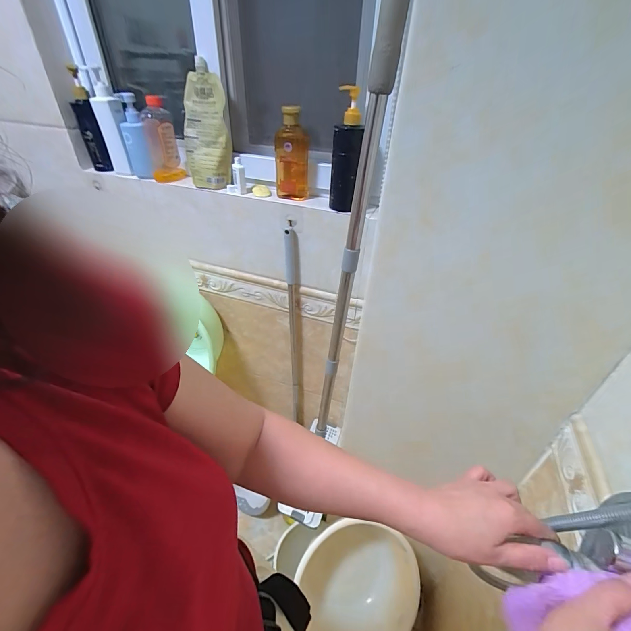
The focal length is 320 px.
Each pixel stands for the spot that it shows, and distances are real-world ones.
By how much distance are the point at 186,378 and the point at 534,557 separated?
0.35m

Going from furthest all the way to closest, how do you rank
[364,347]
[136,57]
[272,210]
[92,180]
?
[136,57] > [92,180] > [272,210] > [364,347]

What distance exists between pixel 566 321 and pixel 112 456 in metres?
0.56

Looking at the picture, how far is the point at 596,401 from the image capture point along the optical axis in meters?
0.49

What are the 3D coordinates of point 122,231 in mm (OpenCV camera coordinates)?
(-507, -222, 835)

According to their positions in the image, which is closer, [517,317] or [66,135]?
[517,317]

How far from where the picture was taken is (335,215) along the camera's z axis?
672 mm

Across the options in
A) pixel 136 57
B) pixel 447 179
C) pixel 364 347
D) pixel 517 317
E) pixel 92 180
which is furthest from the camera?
pixel 136 57

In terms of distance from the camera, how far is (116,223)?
0.82 metres

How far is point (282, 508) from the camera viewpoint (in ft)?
2.70

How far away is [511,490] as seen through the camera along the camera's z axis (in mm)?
344

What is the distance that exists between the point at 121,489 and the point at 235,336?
2.670 ft

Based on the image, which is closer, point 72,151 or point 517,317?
point 517,317

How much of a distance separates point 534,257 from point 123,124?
0.81m

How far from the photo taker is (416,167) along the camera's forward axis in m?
0.42

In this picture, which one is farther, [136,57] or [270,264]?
[136,57]

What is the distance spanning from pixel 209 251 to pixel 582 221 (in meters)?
0.74

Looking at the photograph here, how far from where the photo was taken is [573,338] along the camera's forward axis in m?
0.47

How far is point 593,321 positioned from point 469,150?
0.976 feet

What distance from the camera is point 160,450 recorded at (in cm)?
21.4

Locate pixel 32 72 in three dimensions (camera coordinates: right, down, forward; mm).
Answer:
(-581, -499, 653)

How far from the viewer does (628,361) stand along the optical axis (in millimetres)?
448

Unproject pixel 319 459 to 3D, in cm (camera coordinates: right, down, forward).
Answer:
(0.4, 15.1, 33.4)
